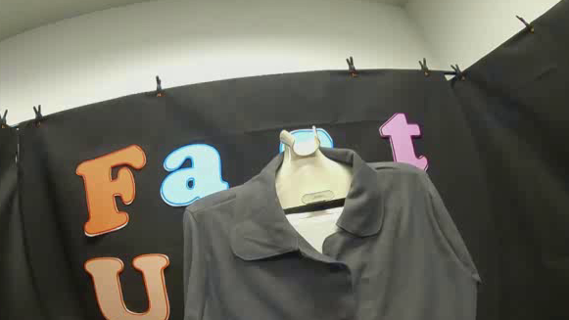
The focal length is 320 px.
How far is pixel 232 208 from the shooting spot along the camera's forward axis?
484mm

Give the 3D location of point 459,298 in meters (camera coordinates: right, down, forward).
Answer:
(0.290, 0.234, 0.411)

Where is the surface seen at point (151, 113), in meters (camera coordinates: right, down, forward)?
(-0.533, -0.237, 1.226)

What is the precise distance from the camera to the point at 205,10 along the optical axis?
7.402 feet

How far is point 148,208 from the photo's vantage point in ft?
3.521

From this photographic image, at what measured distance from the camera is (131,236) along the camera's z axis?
103.4 cm

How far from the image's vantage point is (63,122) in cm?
116.8

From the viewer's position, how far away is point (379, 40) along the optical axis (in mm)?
2414

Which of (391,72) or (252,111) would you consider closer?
(252,111)

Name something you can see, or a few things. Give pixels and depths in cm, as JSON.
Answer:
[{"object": "mannequin", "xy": [308, 175], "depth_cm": 52.2}, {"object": "grey shirt", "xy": [314, 317], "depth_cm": 39.7}]

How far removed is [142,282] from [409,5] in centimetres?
318.1

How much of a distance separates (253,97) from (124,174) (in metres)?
0.613

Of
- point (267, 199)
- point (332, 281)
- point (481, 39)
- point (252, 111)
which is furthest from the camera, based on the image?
point (481, 39)

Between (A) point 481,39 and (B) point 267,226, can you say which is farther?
(A) point 481,39

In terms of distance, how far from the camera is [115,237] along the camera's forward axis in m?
1.029

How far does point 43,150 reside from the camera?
3.637ft

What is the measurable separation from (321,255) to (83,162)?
3.636 feet

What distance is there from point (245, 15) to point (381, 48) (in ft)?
3.591
